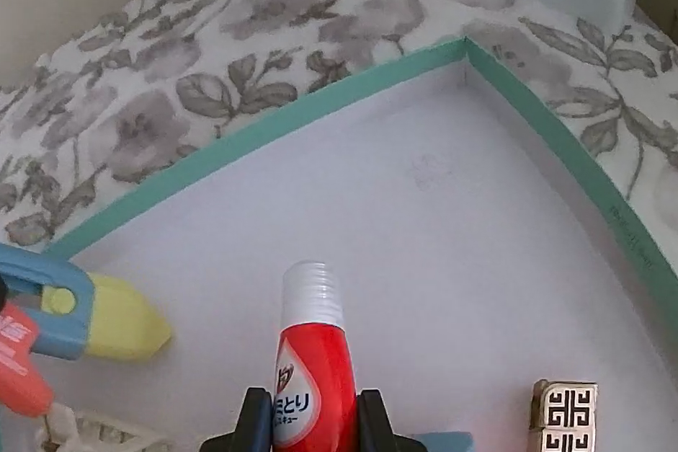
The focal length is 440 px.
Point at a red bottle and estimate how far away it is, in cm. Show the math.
Pixel: (314, 396)
Endpoints: (274, 387), (355, 387)
Size in pixels = 355 − 274 = 81 px
Real size ≈ 2.1 cm
Distance from the camera = focal length × real size / size in pixels = 440 × 2.1 / 81 = 11.4 cm
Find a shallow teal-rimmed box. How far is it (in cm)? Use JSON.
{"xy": [524, 97], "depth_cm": 15.8}
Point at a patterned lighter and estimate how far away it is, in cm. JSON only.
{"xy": [563, 439], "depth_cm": 11.6}
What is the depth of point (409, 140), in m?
0.190
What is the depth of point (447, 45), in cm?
17.2
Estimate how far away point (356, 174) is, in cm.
19.0
